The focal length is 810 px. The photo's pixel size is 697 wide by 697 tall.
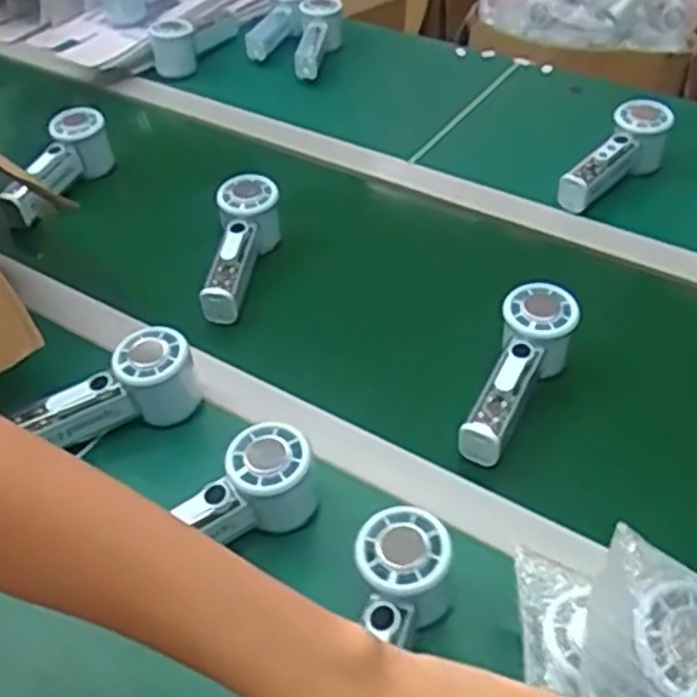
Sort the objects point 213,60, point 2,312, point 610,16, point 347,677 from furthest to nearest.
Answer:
point 610,16, point 213,60, point 2,312, point 347,677

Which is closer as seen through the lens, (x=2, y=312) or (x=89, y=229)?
(x=2, y=312)

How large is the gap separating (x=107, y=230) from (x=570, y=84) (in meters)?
0.567

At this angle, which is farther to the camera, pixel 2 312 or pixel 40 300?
pixel 40 300

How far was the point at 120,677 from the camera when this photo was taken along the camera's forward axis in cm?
50.9

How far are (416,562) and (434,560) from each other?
1.1cm

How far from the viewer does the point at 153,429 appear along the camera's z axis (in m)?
0.640

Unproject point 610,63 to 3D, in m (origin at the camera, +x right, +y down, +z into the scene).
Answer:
(0.577, -0.628, 1.782)

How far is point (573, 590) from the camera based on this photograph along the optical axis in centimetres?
46.6

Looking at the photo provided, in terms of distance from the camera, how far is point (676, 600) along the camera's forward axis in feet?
1.277

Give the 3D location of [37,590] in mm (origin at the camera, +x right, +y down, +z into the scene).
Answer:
(-131, 102, 343)

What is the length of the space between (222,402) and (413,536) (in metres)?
0.232

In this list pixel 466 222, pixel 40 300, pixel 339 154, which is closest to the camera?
pixel 40 300

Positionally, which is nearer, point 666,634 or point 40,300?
point 666,634

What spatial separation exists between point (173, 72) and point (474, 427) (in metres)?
0.689

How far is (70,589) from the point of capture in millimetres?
338

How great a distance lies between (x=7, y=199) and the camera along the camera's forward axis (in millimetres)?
811

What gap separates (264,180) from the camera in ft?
2.527

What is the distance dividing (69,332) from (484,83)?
24.20 inches

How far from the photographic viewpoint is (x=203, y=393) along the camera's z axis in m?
0.661

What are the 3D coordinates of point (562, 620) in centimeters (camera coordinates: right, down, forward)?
(11.9, 15.2, 45.6)

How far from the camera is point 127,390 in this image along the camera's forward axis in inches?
24.02

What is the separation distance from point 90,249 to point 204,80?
324 millimetres
